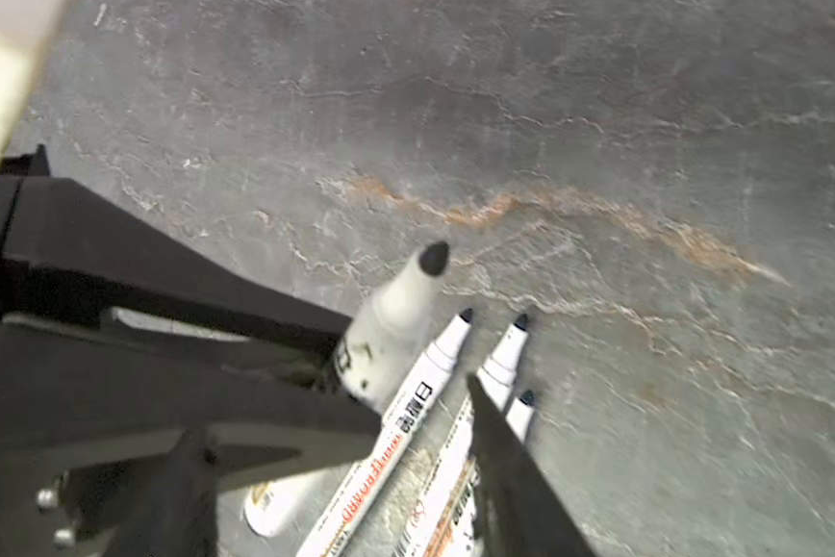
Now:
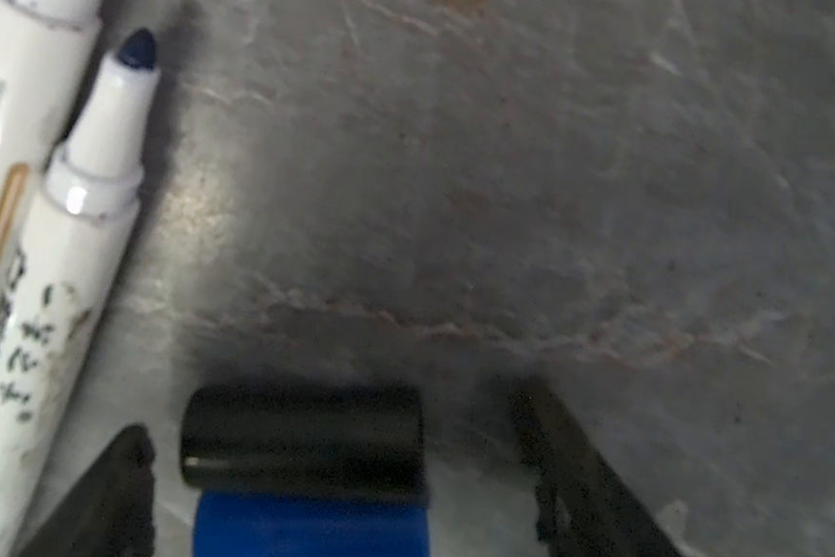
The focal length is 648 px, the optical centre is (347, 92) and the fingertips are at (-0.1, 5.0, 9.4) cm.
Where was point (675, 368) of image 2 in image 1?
out of view
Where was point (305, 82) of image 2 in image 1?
[590, 424]
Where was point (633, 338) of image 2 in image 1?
out of view
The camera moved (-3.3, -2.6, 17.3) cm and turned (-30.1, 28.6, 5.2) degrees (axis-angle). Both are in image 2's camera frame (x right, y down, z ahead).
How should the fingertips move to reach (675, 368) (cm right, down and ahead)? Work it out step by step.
In image 1: out of view, so can't triangulate
Estimated depth ≈ 9.3 cm
Right of the camera ≈ 4.7 cm
Down from the camera ≈ 3.7 cm
Offset = (right, down, depth) - fingertips = (4.7, 3.7, 9.3) - (-0.1, 5.0, 9.4) = (4.8, -1.3, -0.1) cm
Would closing now pinch that exact spot? maybe
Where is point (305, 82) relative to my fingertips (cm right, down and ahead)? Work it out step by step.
In image 1: (590, 424)
Lens distortion: small, but non-square pixels can throw off triangulation
Estimated depth ≈ 9.0 cm
Right of the camera = (x - centre x) * depth / focal length = (305 - 347) * 9.0 / 648 = -0.6 cm
Down from the camera = (y - centre y) * depth / focal length = (82 - 92) * 9.0 / 648 = -0.1 cm
Offset = (right, down, depth) - fingertips = (-0.6, -0.1, 9.0) - (-0.1, 5.0, 9.4) = (-0.5, -5.1, -0.4) cm
Would closing now pinch that exact spot? no
